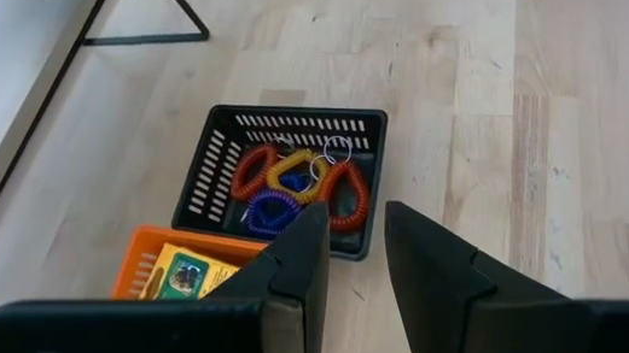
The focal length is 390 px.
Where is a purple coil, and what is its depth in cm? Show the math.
Pixel: (265, 225)
Edges: (249, 231), (286, 194)
Span in pixels = √((286 − 249)² + (231 − 194)²) = 52 px
Actual span ≈ 4.3 cm
Depth = focal length × actual span ÷ span in pixels = 390 × 4.3 ÷ 52 = 32.2 cm
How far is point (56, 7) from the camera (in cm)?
31.2
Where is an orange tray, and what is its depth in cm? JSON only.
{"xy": [236, 251], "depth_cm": 28.1}
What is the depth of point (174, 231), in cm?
29.7
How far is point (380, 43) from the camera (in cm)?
38.9
